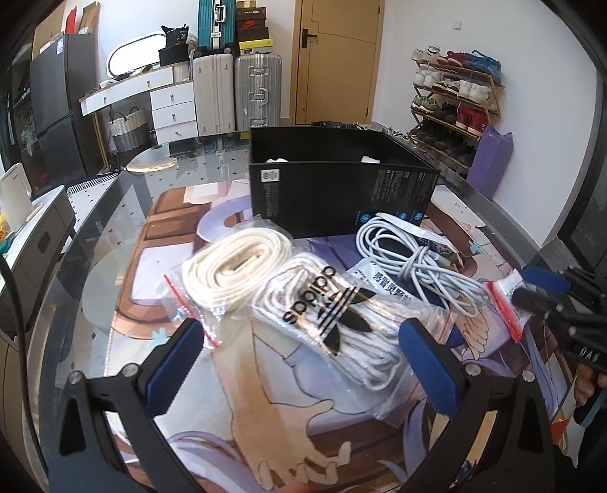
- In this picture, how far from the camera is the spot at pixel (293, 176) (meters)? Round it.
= 0.17
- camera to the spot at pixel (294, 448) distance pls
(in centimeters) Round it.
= 9
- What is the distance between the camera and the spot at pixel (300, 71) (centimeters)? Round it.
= 174
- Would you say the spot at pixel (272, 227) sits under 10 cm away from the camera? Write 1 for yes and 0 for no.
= 0
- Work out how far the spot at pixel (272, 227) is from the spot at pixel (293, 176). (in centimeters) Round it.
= 5
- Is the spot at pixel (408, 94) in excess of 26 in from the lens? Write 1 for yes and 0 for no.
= 1
